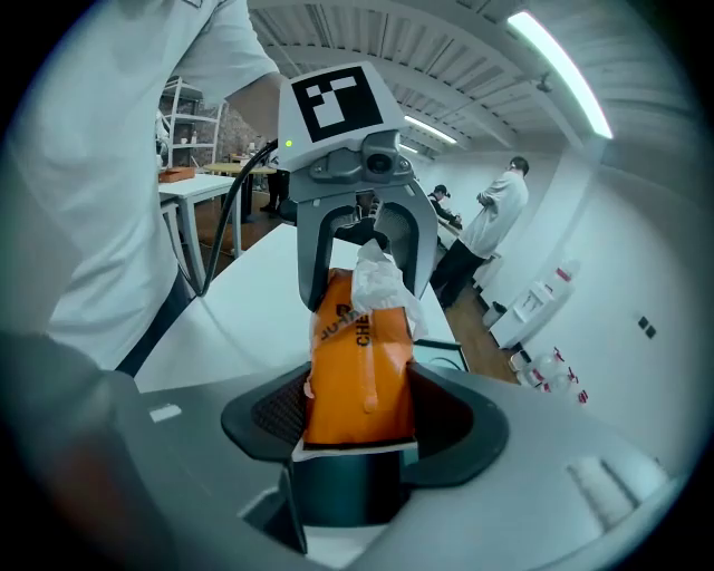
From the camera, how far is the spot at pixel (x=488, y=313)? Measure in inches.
Depth: 68.9 inches.
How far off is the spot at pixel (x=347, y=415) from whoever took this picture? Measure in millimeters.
67 millimeters, roughly.
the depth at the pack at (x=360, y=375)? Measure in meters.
Depth: 0.078 meters.
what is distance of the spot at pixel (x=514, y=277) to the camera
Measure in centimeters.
Close to 166.1 centimeters.
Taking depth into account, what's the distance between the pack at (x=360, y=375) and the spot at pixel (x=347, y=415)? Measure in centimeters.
Somewhere around 2.0 centimeters.
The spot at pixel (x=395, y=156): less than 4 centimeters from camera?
No.
